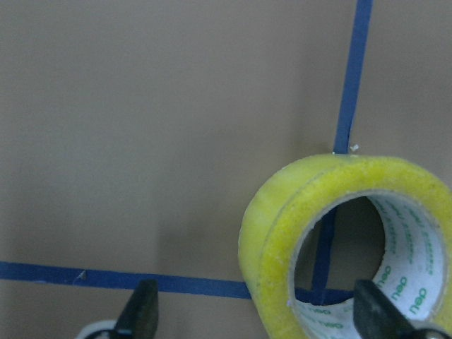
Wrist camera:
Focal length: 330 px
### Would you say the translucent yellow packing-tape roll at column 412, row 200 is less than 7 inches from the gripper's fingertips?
yes

